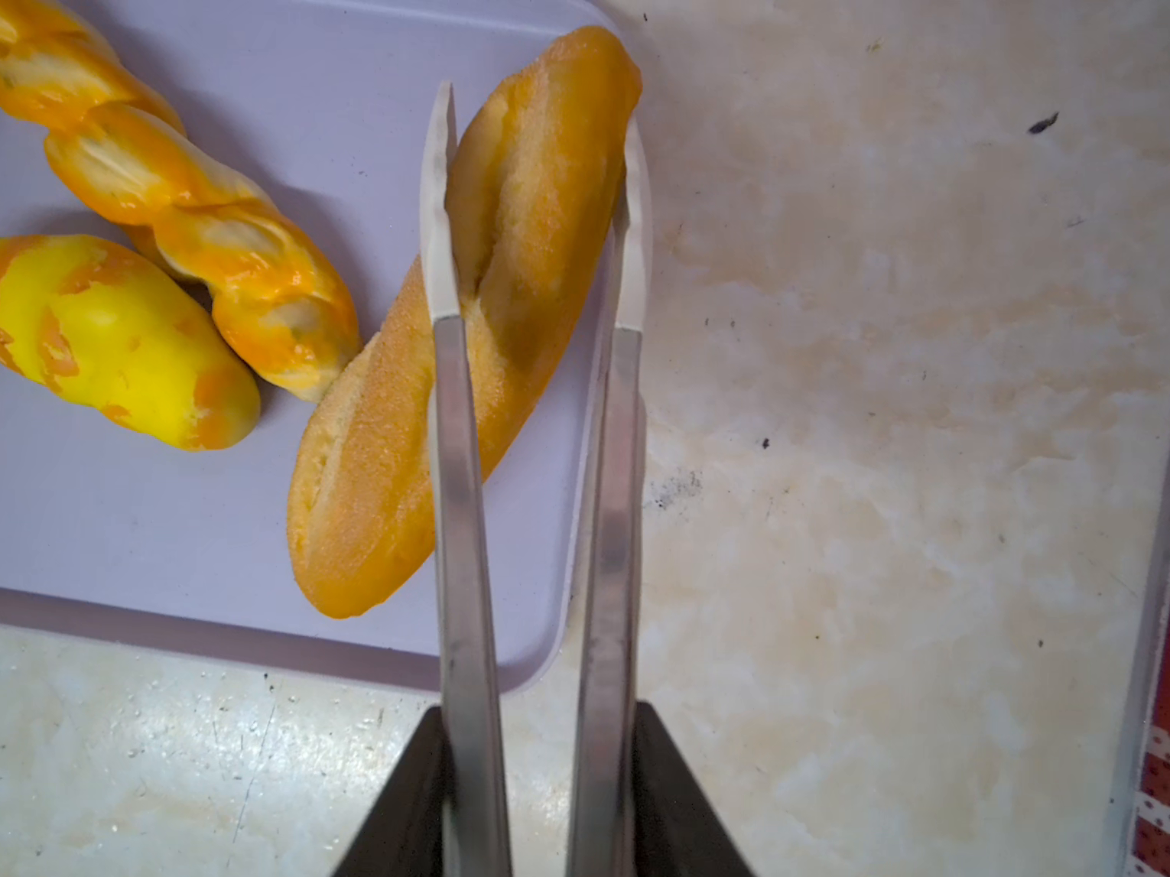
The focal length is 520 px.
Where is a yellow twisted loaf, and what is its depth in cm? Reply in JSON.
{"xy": [196, 215], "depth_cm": 19.1}
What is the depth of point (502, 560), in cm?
21.5
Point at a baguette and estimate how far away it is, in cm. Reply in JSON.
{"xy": [538, 160], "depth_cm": 14.5}
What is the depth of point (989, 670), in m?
0.214
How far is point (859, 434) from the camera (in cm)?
21.6
